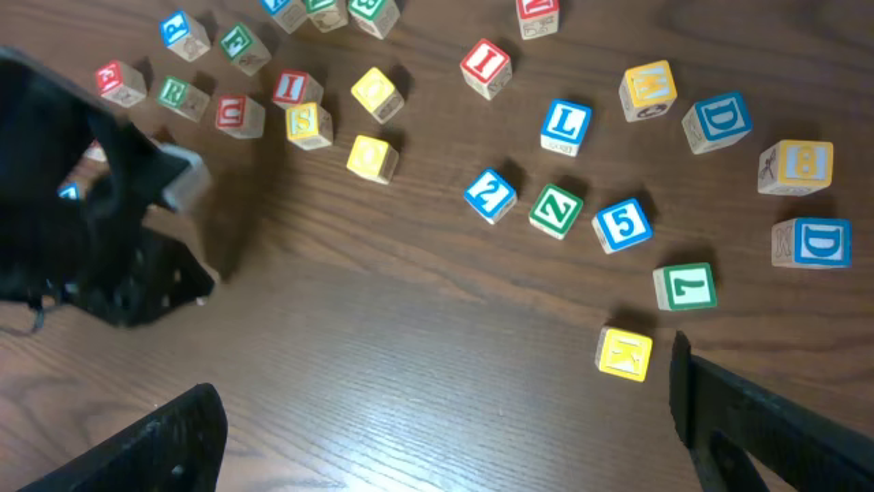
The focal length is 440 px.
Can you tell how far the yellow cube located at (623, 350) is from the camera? 304 millimeters.
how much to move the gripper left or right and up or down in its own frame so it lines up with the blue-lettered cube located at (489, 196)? Right 42 millimeters; down 36 millimeters.
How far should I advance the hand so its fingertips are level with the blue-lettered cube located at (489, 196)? 251 millimeters.
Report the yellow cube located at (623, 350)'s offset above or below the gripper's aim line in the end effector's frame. Down 122 millimeters.
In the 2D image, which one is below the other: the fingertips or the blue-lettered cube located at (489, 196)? The fingertips.
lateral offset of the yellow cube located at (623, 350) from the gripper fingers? Right 130 millimeters.
